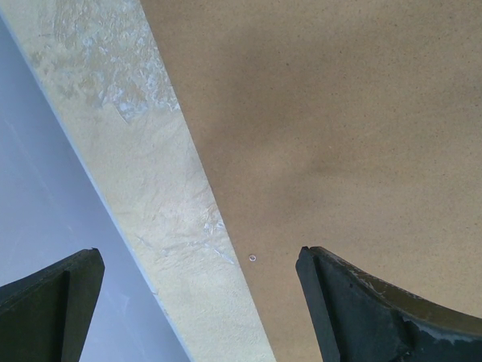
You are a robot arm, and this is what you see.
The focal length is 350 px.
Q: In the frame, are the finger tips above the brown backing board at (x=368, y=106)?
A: no
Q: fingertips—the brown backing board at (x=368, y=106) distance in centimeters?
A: 10.5
